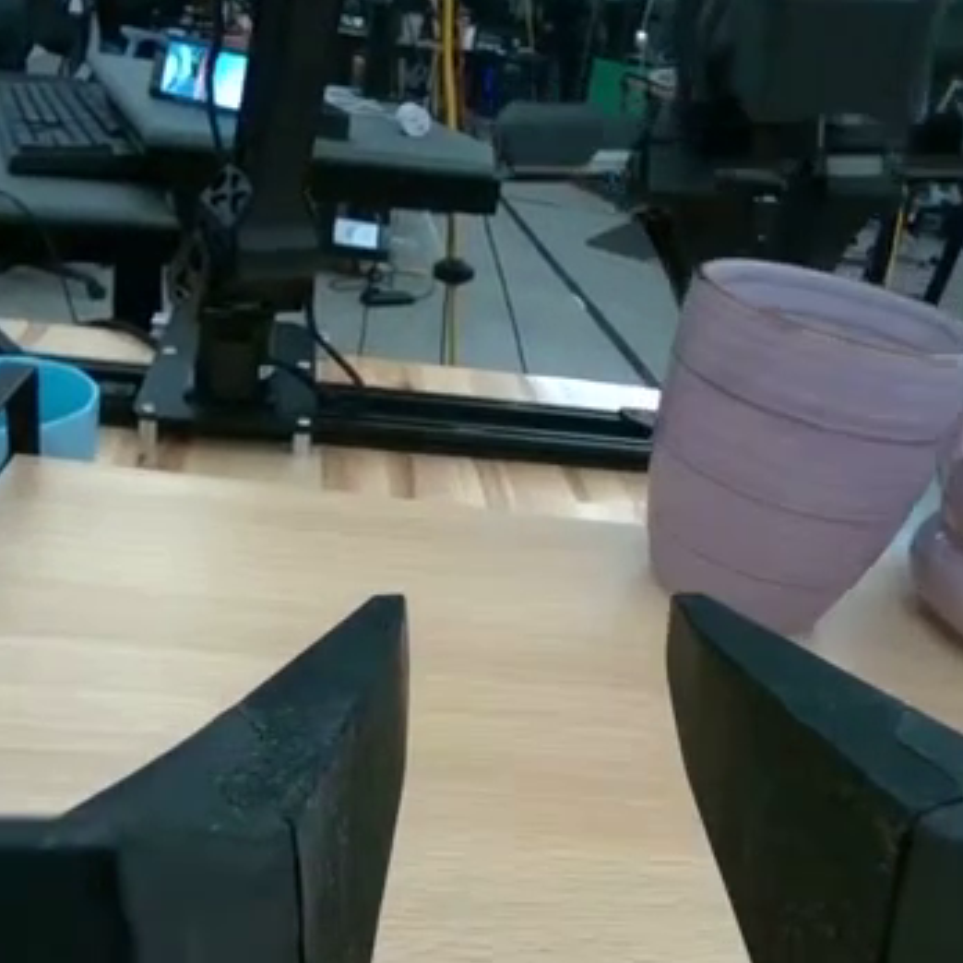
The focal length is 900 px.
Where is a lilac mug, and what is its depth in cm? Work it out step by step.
Position in the image: (801, 444)
Edges: (659, 403), (921, 491)
Span in the image = √((921 - 659)² + (491 - 403)²) = 276 px
True span ≈ 8.0 cm
Depth = focal length · true span / span in the image = 900 · 8.0 / 276 = 26.1 cm
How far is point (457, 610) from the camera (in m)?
0.28
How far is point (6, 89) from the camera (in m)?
1.23
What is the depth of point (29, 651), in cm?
23.4
